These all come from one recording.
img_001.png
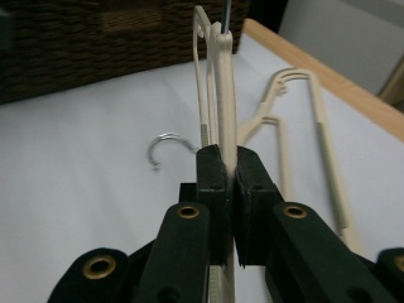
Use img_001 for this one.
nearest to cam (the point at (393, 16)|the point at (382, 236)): The point at (382, 236)
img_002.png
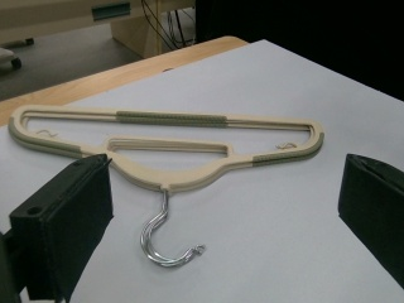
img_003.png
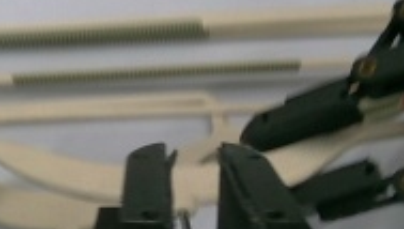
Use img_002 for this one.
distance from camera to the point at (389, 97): 48 cm
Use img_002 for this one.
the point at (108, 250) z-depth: 24 cm
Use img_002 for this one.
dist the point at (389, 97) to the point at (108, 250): 51 cm
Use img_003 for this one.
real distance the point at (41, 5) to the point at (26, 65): 5 cm
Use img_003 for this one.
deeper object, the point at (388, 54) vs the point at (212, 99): The point at (212, 99)
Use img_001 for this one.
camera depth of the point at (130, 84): 39 cm
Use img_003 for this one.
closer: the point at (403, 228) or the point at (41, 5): The point at (403, 228)
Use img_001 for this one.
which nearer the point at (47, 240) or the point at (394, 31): The point at (47, 240)
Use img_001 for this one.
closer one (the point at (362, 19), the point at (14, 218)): The point at (14, 218)
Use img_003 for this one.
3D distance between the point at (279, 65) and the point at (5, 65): 15 cm
